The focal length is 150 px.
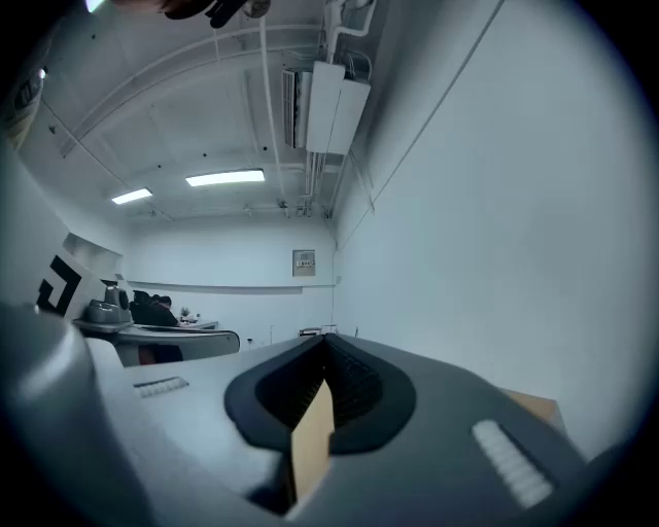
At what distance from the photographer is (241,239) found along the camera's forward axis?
119.99 inches

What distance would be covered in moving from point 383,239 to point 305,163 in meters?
1.780

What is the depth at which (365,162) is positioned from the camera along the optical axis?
5.538 feet

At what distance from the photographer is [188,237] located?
2884mm

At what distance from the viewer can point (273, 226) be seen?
3202mm

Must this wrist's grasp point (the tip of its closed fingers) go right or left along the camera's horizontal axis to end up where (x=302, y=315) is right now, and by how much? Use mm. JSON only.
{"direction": "left", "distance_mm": 435}

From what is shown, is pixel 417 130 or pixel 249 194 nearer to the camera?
pixel 417 130

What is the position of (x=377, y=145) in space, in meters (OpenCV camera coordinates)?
(0.533, -1.154, 1.344)

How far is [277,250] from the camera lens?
10.154ft

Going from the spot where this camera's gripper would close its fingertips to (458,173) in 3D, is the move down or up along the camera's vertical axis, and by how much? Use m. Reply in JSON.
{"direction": "up", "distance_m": 0.467}

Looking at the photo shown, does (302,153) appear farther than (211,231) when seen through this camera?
No

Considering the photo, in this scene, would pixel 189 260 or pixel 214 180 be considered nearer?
pixel 214 180

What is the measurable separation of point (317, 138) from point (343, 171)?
31.16 inches

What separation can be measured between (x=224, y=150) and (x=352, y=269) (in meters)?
2.701

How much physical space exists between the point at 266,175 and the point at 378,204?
6.835 feet

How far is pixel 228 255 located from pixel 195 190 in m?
1.523

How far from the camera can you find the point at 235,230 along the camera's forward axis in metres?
3.074

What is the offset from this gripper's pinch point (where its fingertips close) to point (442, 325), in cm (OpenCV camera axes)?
(64.6, 31.4, 58.9)

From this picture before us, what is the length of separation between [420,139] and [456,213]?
0.566 meters

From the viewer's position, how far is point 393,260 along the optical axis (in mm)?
1204

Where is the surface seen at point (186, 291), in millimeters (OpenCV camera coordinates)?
(-2983, 717, 2683)

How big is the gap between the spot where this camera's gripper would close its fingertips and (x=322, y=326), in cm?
296.4

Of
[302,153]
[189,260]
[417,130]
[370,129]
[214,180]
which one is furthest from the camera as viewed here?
[189,260]

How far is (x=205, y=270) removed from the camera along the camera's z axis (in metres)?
2.797

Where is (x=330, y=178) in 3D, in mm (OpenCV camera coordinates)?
(85, -1387, 2522)

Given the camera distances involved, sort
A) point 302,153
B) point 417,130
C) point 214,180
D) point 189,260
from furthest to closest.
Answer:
point 189,260, point 302,153, point 214,180, point 417,130

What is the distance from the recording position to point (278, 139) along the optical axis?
6.111 ft
